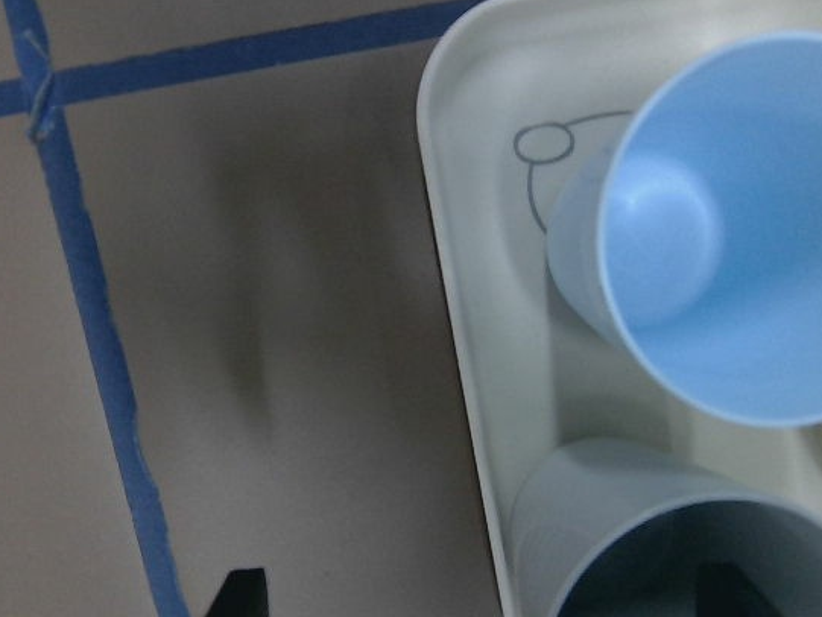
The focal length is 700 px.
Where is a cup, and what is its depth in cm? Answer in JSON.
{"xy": [728, 248], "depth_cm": 19.9}
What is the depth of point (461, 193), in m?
0.21
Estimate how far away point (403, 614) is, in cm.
22.3
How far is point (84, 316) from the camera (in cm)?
20.6
